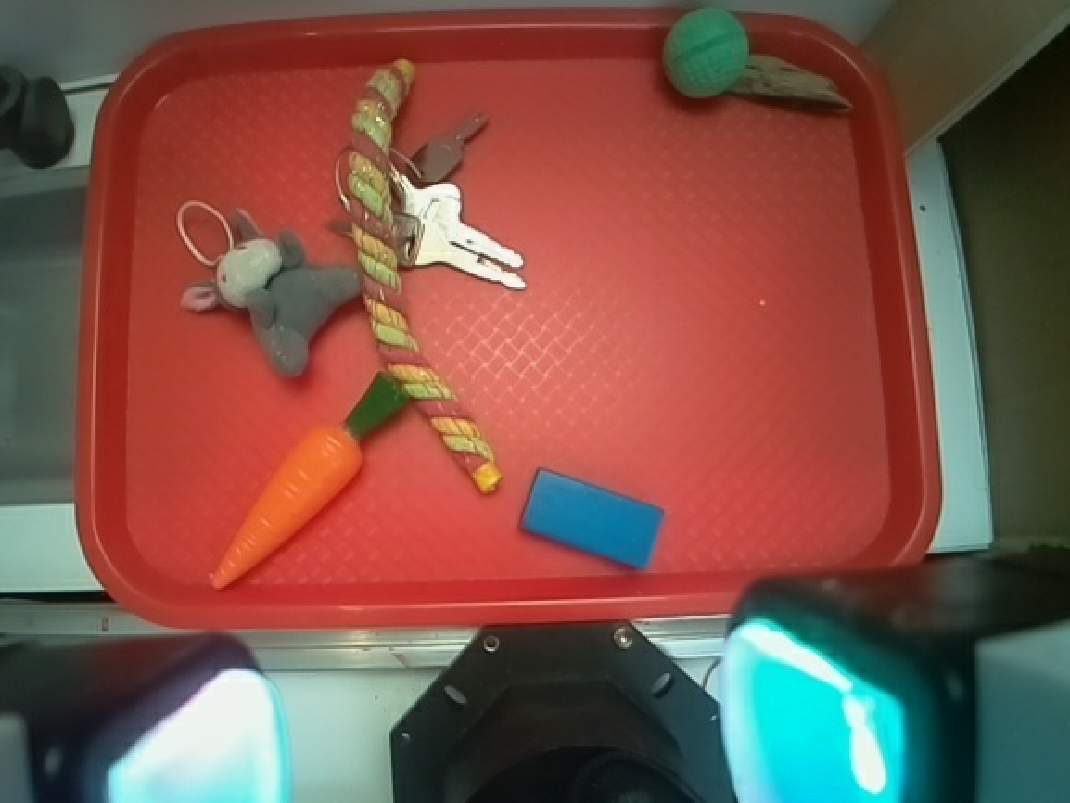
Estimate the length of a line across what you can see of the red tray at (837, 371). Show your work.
Physical size ≈ 41.9 cm
Edge pixels: (83, 328), (923, 306)
Apparent size = √((923 - 83)² + (328 - 306)²) = 840 px
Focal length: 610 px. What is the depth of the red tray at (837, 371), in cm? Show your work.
Distance from the camera = focal length · physical size / apparent size = 610 · 41.9 / 840 = 30.4 cm
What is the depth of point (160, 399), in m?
0.30
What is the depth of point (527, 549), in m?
0.29
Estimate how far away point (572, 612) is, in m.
0.28
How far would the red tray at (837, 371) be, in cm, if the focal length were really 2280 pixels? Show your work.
Distance from the camera = focal length · physical size / apparent size = 2280 · 41.9 / 840 = 113.7 cm
